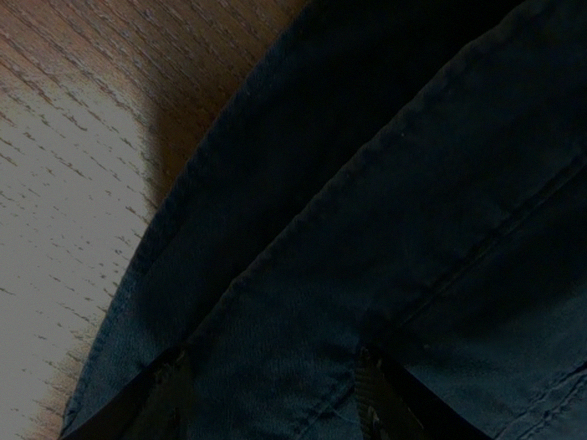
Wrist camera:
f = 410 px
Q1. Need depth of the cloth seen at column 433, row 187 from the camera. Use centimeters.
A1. It's roughly 10.3 centimeters from the lens.

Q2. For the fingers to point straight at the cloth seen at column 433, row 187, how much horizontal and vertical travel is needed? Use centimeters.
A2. Translate 4.2 centimeters right and 3.5 centimeters up.

